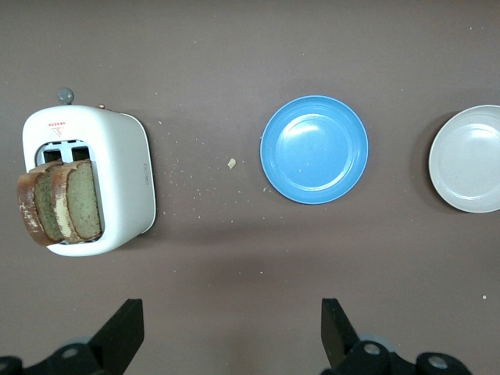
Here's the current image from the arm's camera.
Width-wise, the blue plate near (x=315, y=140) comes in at 7.7 in.
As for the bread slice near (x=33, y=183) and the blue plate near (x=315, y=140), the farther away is the blue plate.
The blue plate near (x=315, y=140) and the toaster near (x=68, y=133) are 16.0 in apart.
